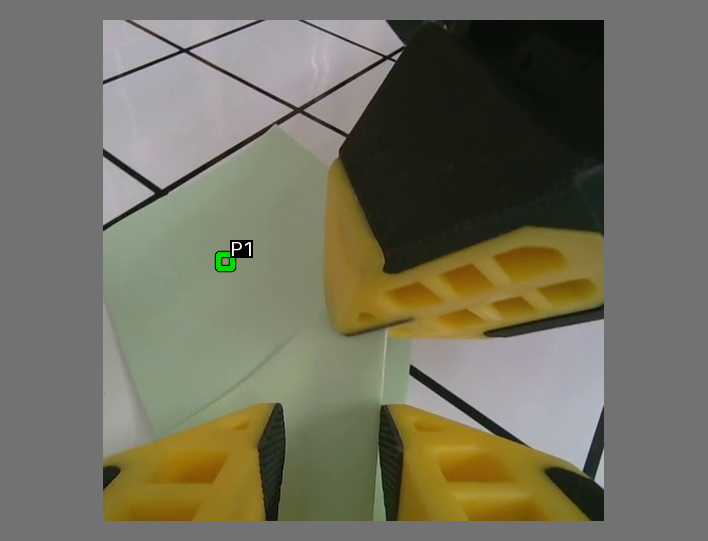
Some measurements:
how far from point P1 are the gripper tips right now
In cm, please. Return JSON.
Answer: {"answer_cm": 9.5}
